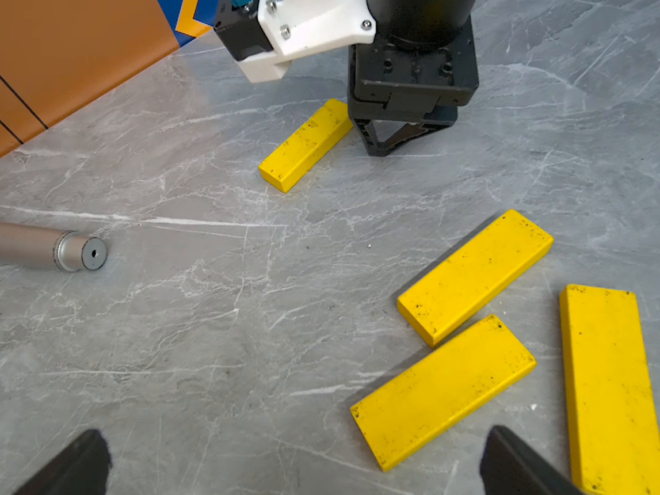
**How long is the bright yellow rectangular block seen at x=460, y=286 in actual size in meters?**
0.093 meters

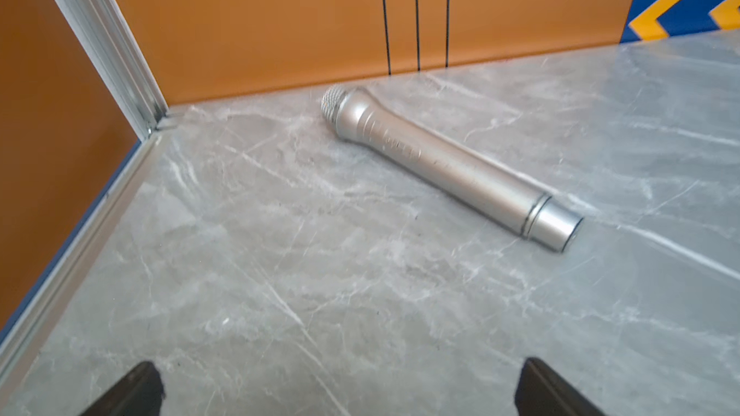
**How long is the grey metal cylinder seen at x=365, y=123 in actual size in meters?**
0.224 meters

